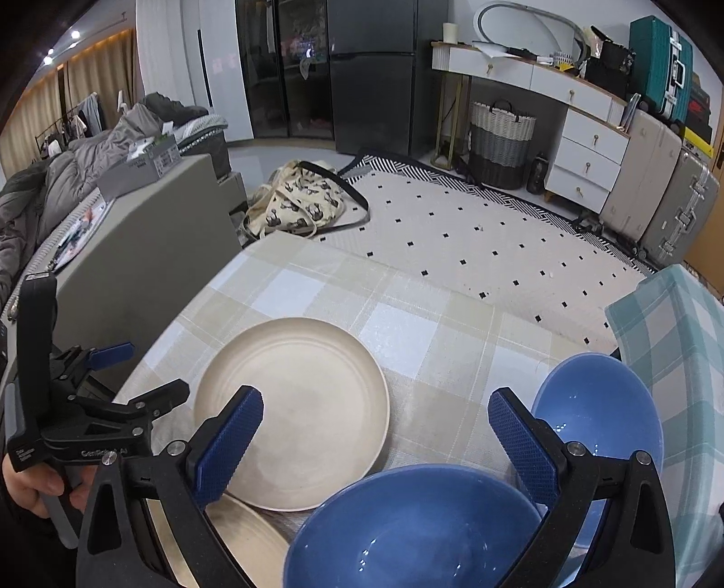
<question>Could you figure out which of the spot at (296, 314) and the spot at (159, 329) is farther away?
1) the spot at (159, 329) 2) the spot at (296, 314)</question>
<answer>1</answer>
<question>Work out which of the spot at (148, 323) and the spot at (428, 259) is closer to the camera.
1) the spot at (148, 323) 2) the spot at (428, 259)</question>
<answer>1</answer>
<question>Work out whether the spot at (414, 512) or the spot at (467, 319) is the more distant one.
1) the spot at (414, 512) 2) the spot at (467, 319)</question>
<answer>2</answer>
